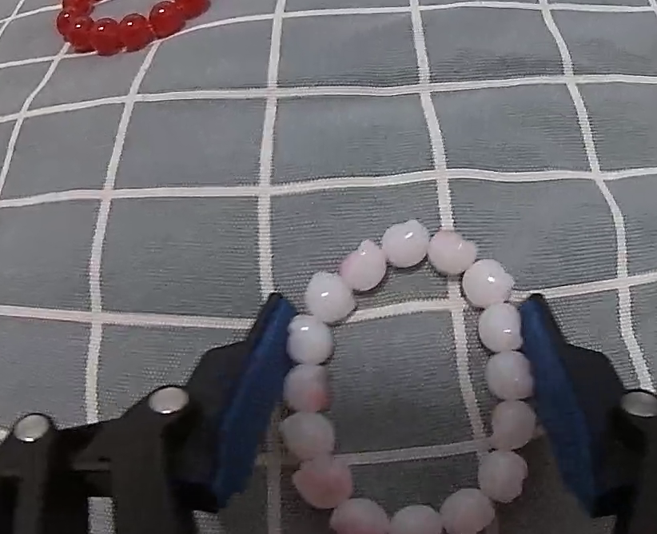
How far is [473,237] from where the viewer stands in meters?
0.124

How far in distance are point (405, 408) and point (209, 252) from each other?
0.209 ft

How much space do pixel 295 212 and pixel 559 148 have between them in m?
0.080

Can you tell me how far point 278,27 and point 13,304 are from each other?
0.425 feet

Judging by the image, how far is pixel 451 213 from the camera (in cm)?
12.8

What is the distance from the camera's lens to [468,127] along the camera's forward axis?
0.451 feet

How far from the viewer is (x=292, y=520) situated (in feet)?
0.341

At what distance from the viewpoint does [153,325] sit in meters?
0.123

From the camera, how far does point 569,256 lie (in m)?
0.119

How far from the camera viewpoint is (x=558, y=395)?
0.273 ft

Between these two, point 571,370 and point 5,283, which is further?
point 5,283

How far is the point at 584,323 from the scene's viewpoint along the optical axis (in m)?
0.112

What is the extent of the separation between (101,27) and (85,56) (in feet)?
0.043

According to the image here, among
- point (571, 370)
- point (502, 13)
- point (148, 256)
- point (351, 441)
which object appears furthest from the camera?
point (502, 13)

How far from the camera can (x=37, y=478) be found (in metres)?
0.063

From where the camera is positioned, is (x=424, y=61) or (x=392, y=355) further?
(x=424, y=61)

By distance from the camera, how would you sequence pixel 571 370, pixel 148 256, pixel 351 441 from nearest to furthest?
pixel 571 370
pixel 351 441
pixel 148 256

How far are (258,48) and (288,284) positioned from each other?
0.087 m

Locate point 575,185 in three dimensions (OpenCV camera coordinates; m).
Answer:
(0.071, -0.022, 0.127)

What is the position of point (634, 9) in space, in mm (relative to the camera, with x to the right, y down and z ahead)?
(119, -99, 147)

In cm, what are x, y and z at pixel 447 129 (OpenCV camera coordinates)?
(3.5, -4.0, 13.8)

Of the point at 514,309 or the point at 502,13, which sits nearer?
the point at 514,309

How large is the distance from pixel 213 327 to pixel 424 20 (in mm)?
124
